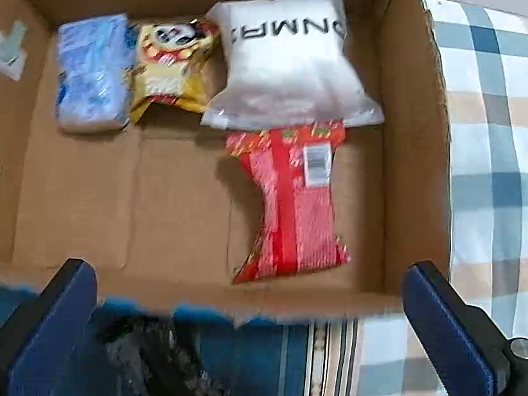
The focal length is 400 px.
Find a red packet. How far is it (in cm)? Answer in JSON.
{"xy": [293, 199], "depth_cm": 26.0}
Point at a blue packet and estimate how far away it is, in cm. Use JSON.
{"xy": [92, 74], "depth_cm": 29.7}
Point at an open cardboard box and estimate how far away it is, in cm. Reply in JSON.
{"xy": [419, 128], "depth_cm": 22.9}
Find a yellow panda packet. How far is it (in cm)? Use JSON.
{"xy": [171, 64], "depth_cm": 29.8}
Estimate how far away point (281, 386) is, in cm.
26.6
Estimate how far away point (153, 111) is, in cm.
32.9
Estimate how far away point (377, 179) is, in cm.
29.4
